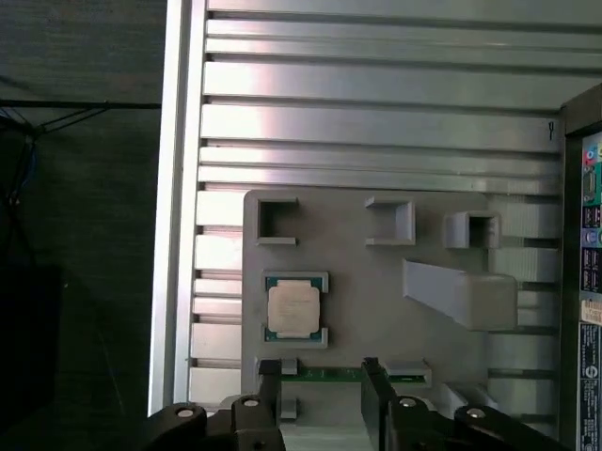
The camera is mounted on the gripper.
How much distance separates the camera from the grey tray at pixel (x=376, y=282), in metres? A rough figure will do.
around 0.33 m
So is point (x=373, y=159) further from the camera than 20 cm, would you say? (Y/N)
Y
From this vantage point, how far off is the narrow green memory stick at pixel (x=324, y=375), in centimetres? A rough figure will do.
around 31 cm
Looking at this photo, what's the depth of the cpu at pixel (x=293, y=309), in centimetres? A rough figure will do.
around 31 cm
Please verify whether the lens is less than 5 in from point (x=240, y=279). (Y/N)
N
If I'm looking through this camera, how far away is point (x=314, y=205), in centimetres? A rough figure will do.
around 33 cm
